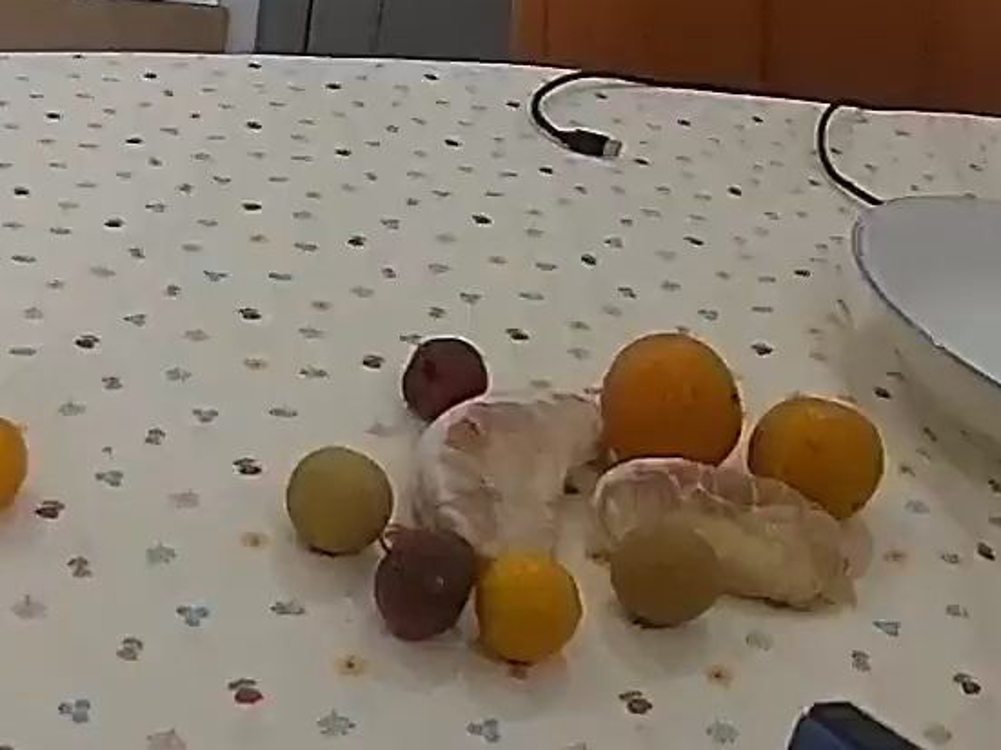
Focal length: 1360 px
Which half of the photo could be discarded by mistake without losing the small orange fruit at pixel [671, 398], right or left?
left
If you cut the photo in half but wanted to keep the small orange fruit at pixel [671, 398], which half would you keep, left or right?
right
